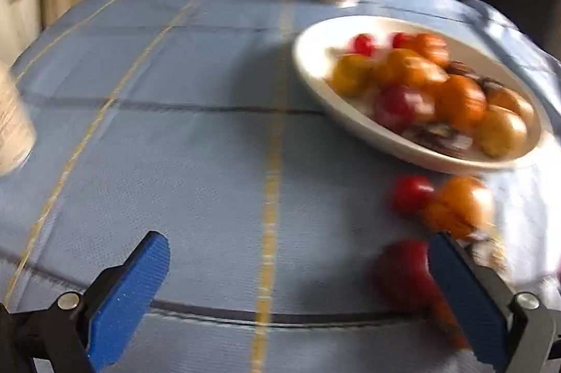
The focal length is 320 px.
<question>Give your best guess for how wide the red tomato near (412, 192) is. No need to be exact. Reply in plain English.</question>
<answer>The span of the red tomato near (412, 192) from edge to edge is 3 cm.</answer>
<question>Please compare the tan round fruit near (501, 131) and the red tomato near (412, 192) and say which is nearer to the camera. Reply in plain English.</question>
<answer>Comparing the tan round fruit near (501, 131) with the red tomato near (412, 192), the nearer to the camera is the red tomato.</answer>
